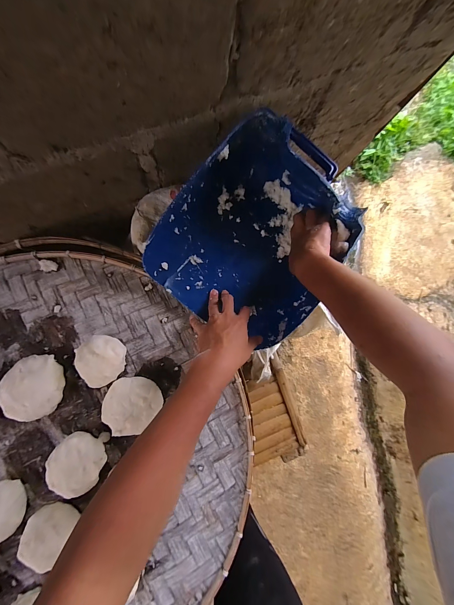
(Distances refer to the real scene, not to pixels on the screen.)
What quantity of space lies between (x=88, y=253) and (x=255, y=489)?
44.01 inches

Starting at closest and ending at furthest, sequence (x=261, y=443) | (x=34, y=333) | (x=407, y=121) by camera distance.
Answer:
(x=34, y=333)
(x=261, y=443)
(x=407, y=121)

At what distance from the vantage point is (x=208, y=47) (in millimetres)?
292

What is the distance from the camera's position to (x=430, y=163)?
52.24 inches

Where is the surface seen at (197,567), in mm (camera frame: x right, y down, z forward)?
(-50, 449, 418)

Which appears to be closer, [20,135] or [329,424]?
[20,135]

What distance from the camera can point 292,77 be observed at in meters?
0.385

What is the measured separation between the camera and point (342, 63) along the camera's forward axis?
0.399 m

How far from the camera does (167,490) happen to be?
0.878ft

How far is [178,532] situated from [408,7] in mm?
879

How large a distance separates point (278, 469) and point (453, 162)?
5.968 feet

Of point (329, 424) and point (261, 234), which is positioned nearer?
point (261, 234)

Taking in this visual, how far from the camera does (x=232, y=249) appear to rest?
0.516 meters

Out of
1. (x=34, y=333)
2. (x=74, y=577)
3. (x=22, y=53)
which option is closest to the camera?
(x=74, y=577)

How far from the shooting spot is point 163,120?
0.365 metres

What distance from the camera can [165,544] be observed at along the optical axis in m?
0.415

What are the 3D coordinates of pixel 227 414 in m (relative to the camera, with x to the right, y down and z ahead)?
(0.002, 0.212, 0.469)

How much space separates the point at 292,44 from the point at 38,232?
20.69 inches

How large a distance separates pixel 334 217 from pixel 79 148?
16.62 inches

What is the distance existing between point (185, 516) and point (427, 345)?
0.464 meters

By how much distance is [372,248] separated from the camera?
133.6cm

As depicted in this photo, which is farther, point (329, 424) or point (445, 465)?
point (329, 424)

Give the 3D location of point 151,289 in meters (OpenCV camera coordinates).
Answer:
(-0.154, -0.027, 0.503)
